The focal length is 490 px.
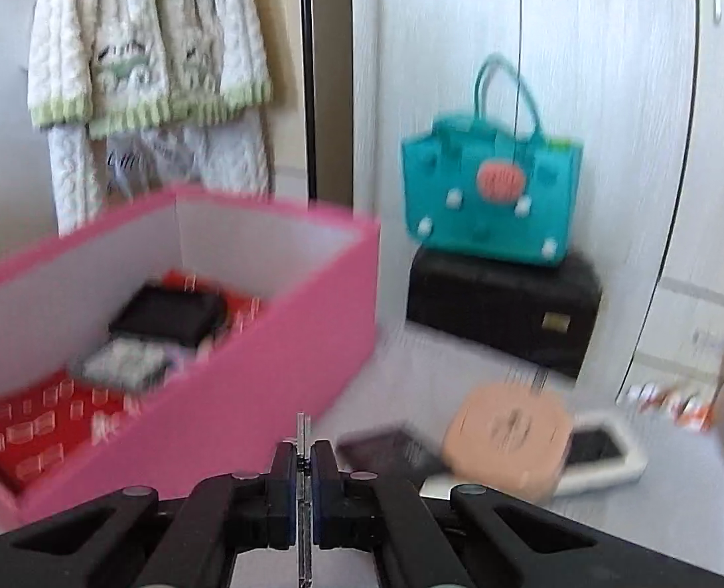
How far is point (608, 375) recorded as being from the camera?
106.9cm

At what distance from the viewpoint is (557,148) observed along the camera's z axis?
85.3cm

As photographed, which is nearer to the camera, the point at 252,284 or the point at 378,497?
the point at 378,497

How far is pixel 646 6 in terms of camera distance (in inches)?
27.80

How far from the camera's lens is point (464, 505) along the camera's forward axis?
3.25 inches

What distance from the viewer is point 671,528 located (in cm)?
24.5

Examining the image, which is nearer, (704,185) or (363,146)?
(704,185)

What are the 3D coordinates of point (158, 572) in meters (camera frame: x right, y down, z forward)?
(-0.027, 0.038, 0.055)

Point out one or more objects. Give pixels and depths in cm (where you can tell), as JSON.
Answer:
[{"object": "dark small case", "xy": [390, 448], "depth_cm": 28.9}, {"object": "round peach compact", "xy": [506, 429], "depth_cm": 27.5}, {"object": "thin metal key", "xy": [302, 435]}, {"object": "white-framed phone", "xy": [599, 455], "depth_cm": 28.8}]

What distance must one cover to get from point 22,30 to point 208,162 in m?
0.78

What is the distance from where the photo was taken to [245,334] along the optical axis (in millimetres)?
225

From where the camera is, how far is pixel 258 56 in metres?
1.07

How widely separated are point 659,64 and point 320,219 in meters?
0.82

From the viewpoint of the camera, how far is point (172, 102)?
974mm

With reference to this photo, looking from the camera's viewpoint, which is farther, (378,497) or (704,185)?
(704,185)

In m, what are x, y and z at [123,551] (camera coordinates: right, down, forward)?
(-0.037, 0.040, 0.064)

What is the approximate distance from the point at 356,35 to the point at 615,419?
94.1cm

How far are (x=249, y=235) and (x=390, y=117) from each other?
73.1 centimetres
